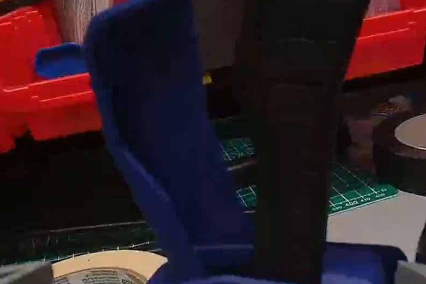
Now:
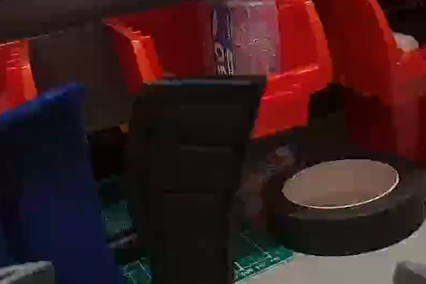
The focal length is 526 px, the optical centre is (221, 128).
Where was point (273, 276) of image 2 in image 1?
[376, 208]
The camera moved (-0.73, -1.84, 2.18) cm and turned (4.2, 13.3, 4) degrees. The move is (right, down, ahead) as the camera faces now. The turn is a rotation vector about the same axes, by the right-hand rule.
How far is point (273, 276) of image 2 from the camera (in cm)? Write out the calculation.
Same point in image 1: (376, 208)
Lens distortion: small
Corrected for the turn = (376, 208) rotated by (-4.2, -13.3, -4) degrees = (257, 237)
Shift in y = 237 - 276 = -39 px
Pixels from centre = 237 - 128 = 109 px
Depth = (focal length · move down - pixels from centre · move ahead) / shift = (526 · (-1.84) - 109 · 2.18) / (-39) = (-967.84 - 237.62) / (-39) = -1205.46 / (-39) = 30.9 cm
